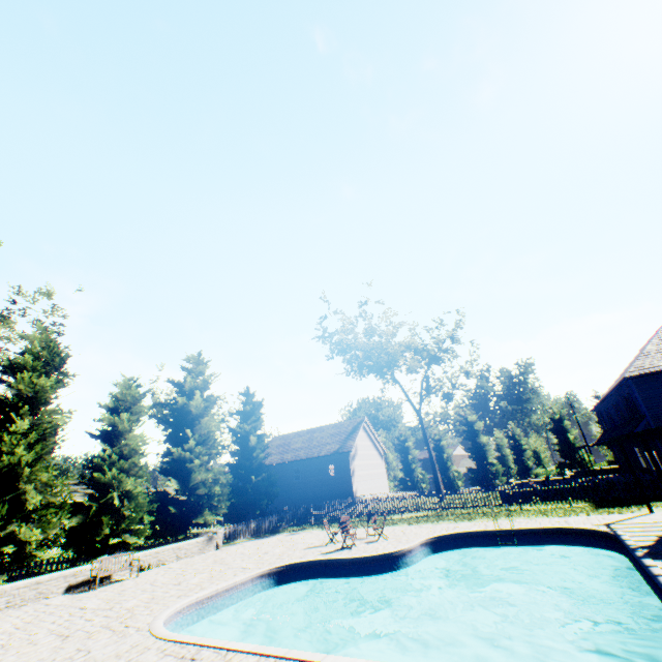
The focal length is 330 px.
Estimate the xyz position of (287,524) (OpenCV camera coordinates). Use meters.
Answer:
(-3.54, 15.64, 26.69)

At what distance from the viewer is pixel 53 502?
15.6 m

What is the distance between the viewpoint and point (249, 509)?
2772 centimetres

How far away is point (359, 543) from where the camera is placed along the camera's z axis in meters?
16.1

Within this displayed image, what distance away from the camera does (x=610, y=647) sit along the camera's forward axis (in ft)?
32.1

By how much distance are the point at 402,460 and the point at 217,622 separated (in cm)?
4687

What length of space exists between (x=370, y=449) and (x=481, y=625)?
106ft

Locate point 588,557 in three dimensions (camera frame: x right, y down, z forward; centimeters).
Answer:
(1020, 897, 1313)

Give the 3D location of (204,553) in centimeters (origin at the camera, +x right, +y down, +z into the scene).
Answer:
(-728, 1281, 1902)

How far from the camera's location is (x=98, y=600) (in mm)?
11953

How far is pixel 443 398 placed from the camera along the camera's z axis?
36.3m

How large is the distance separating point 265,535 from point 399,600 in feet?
46.1

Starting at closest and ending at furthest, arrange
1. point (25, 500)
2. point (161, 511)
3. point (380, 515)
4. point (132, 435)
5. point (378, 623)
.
1. point (378, 623)
2. point (25, 500)
3. point (132, 435)
4. point (161, 511)
5. point (380, 515)

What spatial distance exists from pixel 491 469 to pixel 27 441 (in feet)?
167

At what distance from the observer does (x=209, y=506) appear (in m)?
23.8

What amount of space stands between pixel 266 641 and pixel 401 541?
6.69 meters

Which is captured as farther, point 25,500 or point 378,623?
point 25,500

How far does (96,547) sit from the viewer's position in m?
16.9

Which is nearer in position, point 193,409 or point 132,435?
point 132,435

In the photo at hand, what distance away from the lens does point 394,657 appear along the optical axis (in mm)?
10750

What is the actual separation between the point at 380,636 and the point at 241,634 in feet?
16.6

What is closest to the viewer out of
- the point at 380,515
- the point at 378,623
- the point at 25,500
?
the point at 378,623
